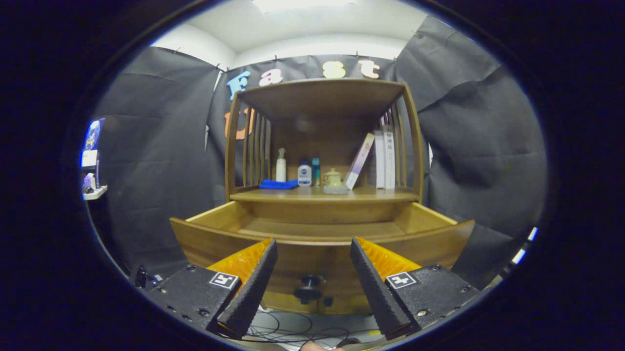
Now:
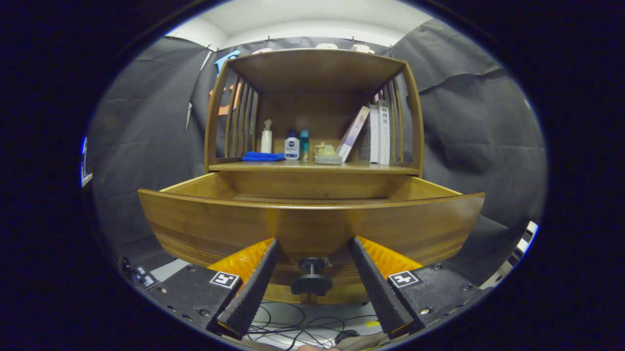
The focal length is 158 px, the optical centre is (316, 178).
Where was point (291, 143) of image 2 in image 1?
[303, 171]
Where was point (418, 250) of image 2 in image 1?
hidden
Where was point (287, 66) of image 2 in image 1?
[294, 97]
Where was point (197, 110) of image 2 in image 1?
[214, 133]
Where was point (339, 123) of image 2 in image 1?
[347, 148]
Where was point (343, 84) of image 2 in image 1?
[349, 110]
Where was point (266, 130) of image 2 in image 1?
[280, 159]
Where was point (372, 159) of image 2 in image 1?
[378, 185]
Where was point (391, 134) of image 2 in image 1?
[396, 159]
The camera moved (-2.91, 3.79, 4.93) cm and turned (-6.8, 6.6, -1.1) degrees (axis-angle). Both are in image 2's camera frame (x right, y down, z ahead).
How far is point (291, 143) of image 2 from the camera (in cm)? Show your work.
Match in image 1: (303, 171)
Lens distortion: small
Corrected for the turn = (303, 171) rotated by (6.8, -6.6, 1.1) degrees = (284, 151)
Shift in y = 151 - 143 = 8 px, too small to triangulate
Depth ≈ 61.5 cm
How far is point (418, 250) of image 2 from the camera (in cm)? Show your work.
Match in image 1: hidden, so can't triangulate
Depth ≈ 15.4 cm
